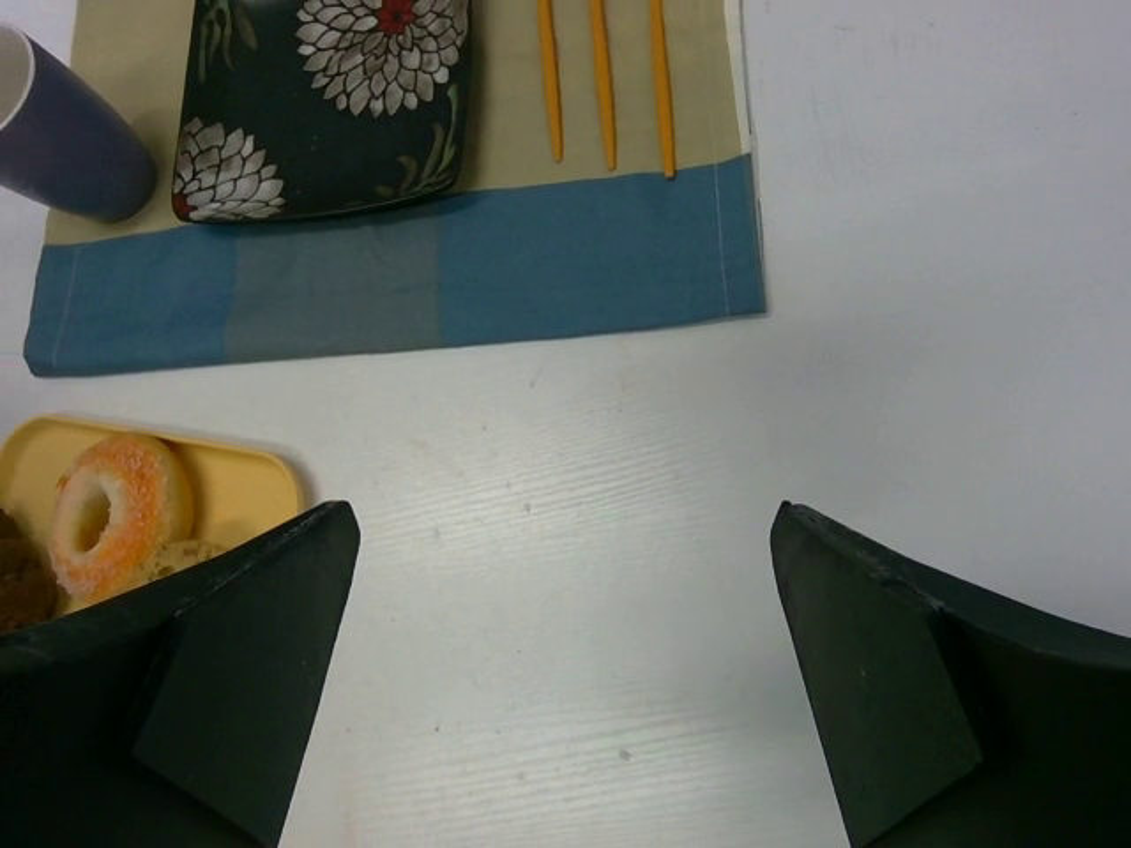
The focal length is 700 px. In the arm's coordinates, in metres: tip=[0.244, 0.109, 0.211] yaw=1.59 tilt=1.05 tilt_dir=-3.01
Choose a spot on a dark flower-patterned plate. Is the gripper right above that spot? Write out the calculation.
Dark flower-patterned plate: at (324, 106)
Where the gripper would land: (649, 538)
Offset right in the image ≈ -0.196 m
Offset up in the image ≈ 0.271 m
Image right, in the arm's axes = (cos(yaw), sin(yaw)) = (cos(1.59), sin(1.59)) = (-0.019, 1.000)
Image up, in the arm's axes = (-sin(yaw), cos(yaw)) = (-1.000, -0.019)
Move = offset right * image right + offset up * image up = -0.196 * (-0.019, 1.000) + 0.271 * (-1.000, -0.019) = (-0.267, -0.201) m
New position = tip + move = (0.244, 0.109) + (-0.267, -0.201) = (-0.023, -0.092) m
Length of the move = sqrt((-0.267)^2 + (-0.201)^2) = 0.334 m
Lined up (within 0.02 m)? 0.334 >= 0.02, so no
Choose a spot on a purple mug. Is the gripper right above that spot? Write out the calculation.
Purple mug: at (73, 158)
Where the gripper would land: (649, 538)
Offset right in the image ≈ -0.323 m
Offset up in the image ≈ 0.221 m
Image right, in the arm's axes = (cos(yaw), sin(yaw)) = (cos(1.59), sin(1.59)) = (-0.019, 1.000)
Image up, in the arm's axes = (-sin(yaw), cos(yaw)) = (-1.000, -0.019)
Move = offset right * image right + offset up * image up = -0.323 * (-0.019, 1.000) + 0.221 * (-1.000, -0.019) = (-0.215, -0.327) m
New position = tip + move = (0.244, 0.109) + (-0.215, -0.327) = (0.029, -0.218) m
Length of the move = sqrt((-0.215)^2 + (-0.327)^2) = 0.391 m
Lined up (within 0.02 m)? 0.391 >= 0.02, so no
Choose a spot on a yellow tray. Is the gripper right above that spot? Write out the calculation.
Yellow tray: at (250, 493)
Where the gripper would land: (649, 538)
Offset right in the image ≈ -0.231 m
Offset up in the image ≈ 0.027 m
Image right, in the arm's axes = (cos(yaw), sin(yaw)) = (cos(1.59), sin(1.59)) = (-0.019, 1.000)
Image up, in the arm's axes = (-sin(yaw), cos(yaw)) = (-1.000, -0.019)
Move = offset right * image right + offset up * image up = -0.231 * (-0.019, 1.000) + 0.027 * (-1.000, -0.019) = (-0.023, -0.232) m
New position = tip + move = (0.244, 0.109) + (-0.023, -0.232) = (0.221, -0.123) m
Length of the move = sqrt((-0.023)^2 + (-0.232)^2) = 0.233 m
Lined up (within 0.02 m)? 0.233 >= 0.02, so no
